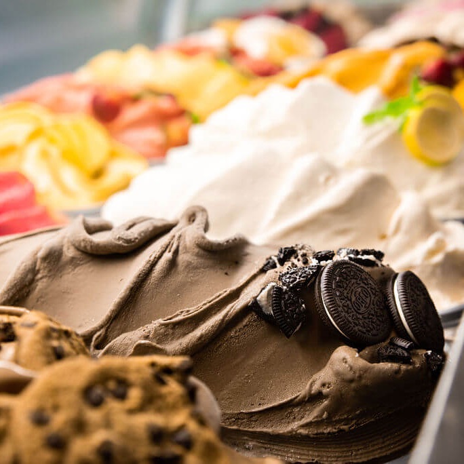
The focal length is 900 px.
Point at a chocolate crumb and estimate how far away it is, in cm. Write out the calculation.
Location: (434, 363)
Opposite edges: (431, 351), (437, 376)
Apparent size = sqrt((437 - 431)^2 + (376 - 351)^2) = 26 px
Actual size: about 1.3 cm
Distance = focal length * actual size / apparent size = 900 * 1.3 / 26 = 45.0 cm
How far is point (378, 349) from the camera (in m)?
0.43
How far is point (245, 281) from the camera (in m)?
0.45
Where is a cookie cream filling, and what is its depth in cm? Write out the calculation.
Location: (401, 313)
Opposite edges: (395, 279), (416, 344)
Apparent size = sqrt((416 - 395)^2 + (344 - 279)^2) = 68 px
Actual size: about 3.4 cm
Distance = focal length * actual size / apparent size = 900 * 3.4 / 68 = 45.0 cm
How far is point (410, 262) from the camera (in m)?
0.63
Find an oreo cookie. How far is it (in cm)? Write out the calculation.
Location: (352, 304)
Opposite edges: (326, 266), (378, 342)
Apparent size = sqrt((378 - 326)^2 + (342 - 266)^2) = 92 px
Actual size: about 4.4 cm
Distance = focal length * actual size / apparent size = 900 * 4.4 / 92 = 43.0 cm
